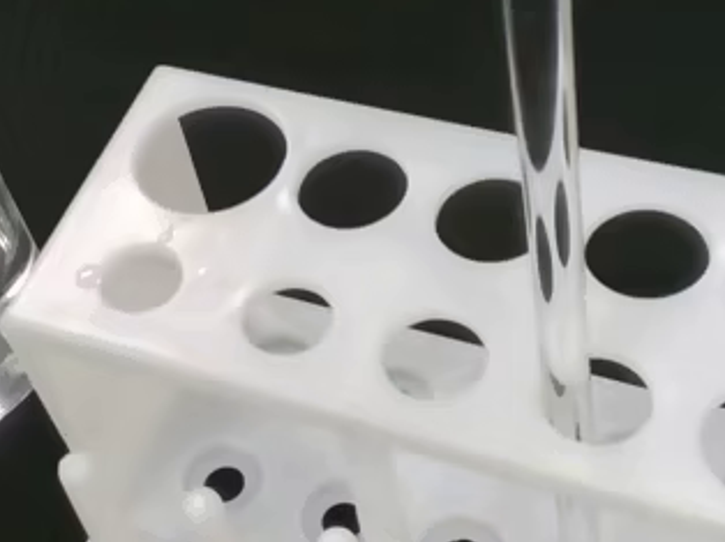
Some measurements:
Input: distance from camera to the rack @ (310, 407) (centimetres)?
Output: about 24.6 cm
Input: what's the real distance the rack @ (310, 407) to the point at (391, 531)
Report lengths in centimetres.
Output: about 4.5 cm
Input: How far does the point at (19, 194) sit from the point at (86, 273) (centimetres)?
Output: about 14.5 cm
